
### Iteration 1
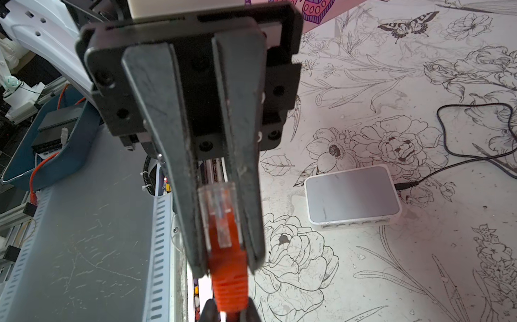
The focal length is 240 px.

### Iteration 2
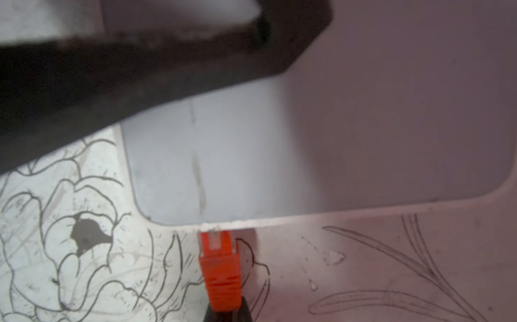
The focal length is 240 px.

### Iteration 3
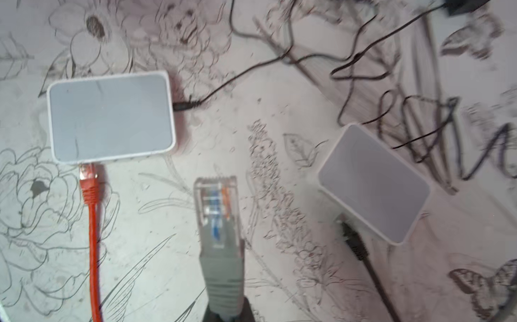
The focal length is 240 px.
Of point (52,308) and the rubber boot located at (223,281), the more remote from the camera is point (52,308).
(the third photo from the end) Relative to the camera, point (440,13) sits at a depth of 0.488 m.
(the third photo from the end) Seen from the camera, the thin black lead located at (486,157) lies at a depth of 0.324 m.
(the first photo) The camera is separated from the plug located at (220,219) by 0.072 m.
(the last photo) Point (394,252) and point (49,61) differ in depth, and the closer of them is point (49,61).
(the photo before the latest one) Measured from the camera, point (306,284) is 0.095 m away.
